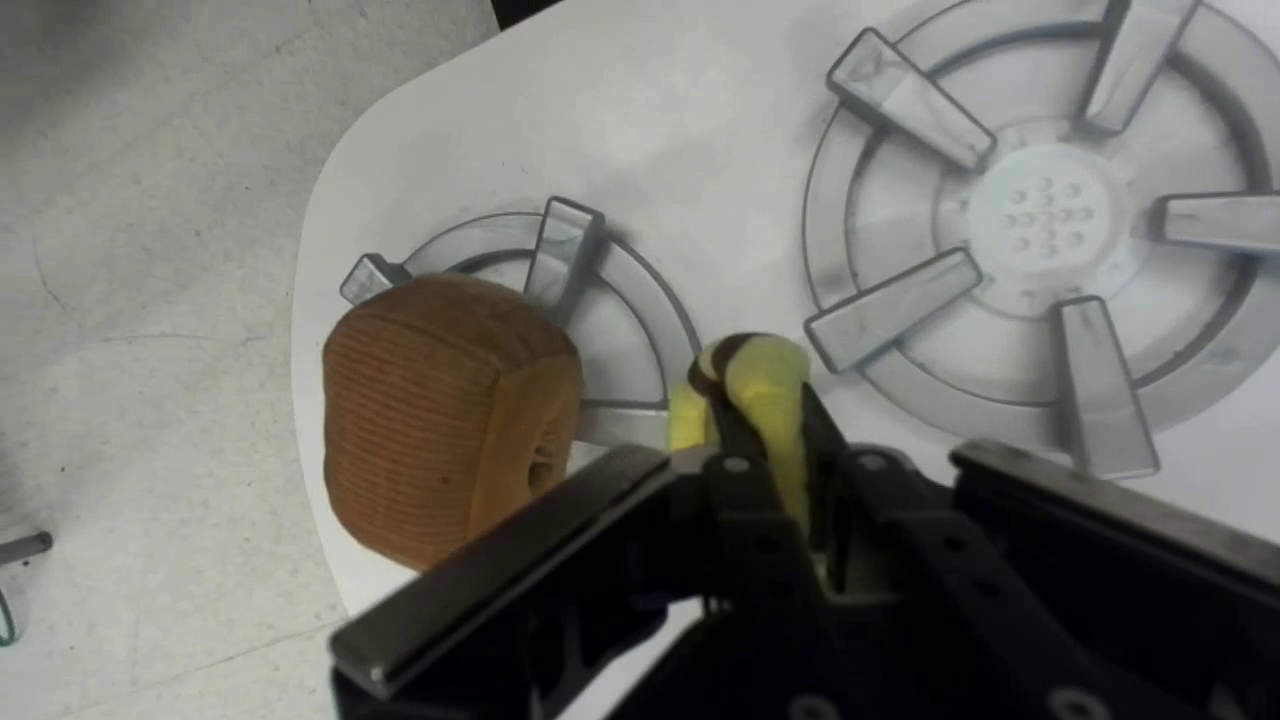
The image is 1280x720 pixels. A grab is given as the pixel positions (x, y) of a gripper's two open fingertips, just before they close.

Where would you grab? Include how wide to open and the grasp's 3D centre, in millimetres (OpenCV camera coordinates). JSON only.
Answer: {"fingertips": [[859, 248], [930, 371]], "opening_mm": 41, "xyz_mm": [74, -16, 214]}

